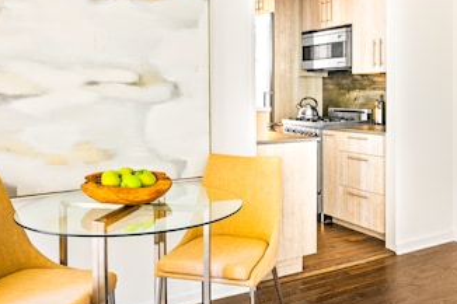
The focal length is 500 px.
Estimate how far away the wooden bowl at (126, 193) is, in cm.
205.9
